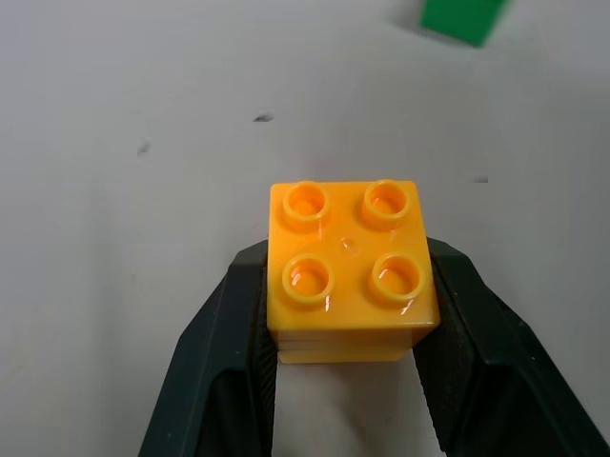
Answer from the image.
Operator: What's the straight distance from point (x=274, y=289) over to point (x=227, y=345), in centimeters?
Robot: roughly 1.6 cm
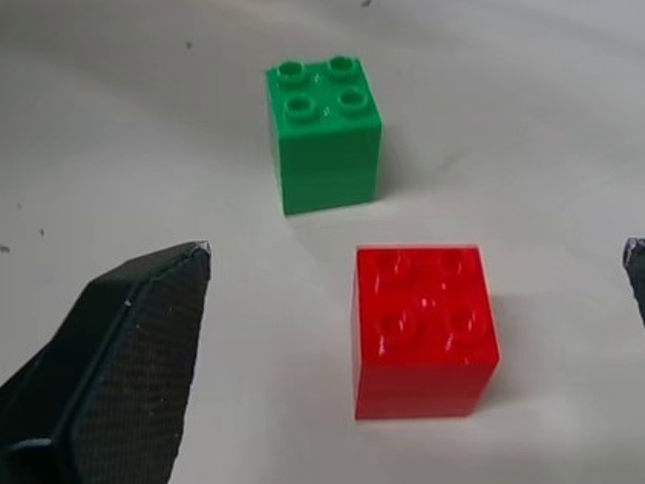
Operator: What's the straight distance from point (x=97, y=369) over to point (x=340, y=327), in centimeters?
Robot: roughly 10.8 cm
